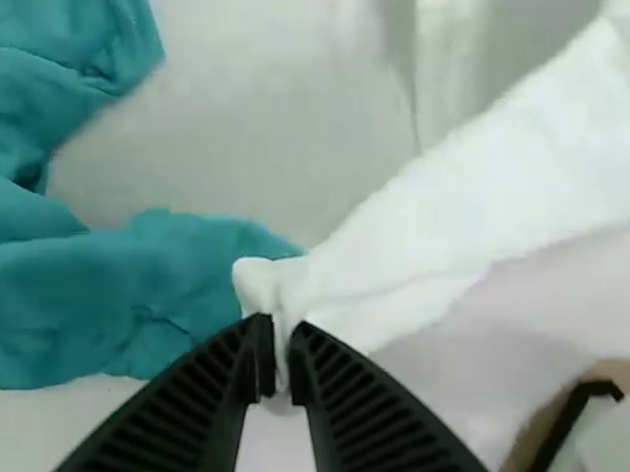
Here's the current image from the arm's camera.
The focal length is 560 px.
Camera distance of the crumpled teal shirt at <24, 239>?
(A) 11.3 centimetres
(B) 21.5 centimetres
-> B
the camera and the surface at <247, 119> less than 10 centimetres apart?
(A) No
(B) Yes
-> A
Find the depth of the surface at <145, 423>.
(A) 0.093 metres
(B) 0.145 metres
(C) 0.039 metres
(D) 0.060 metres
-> A
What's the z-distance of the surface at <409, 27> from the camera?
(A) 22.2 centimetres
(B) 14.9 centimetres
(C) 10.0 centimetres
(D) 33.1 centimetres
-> A
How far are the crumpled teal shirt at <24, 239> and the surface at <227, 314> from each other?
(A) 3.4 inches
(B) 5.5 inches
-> A
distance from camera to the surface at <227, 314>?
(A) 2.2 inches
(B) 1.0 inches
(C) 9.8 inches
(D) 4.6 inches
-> C
